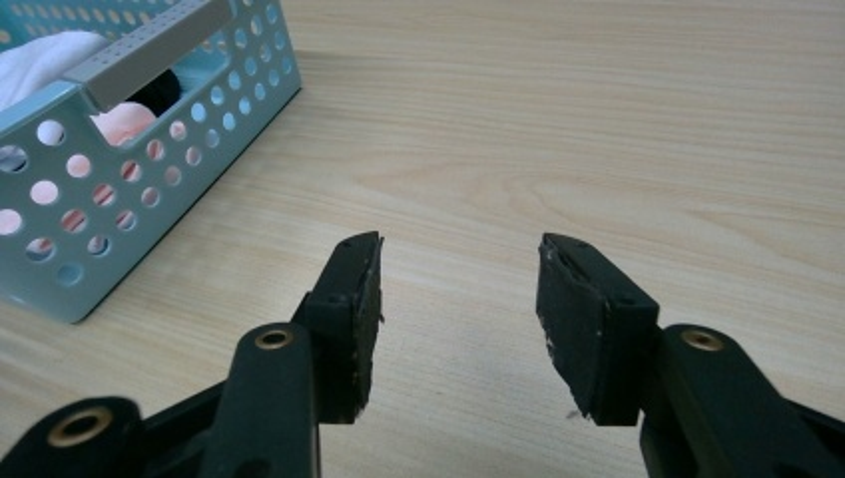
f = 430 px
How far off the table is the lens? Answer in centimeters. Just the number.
14.9

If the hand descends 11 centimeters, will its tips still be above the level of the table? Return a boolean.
false

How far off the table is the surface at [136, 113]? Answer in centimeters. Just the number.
2.9

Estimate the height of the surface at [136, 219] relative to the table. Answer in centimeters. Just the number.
1.9

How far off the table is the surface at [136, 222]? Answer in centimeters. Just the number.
1.8

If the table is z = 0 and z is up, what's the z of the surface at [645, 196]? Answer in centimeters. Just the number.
0.0

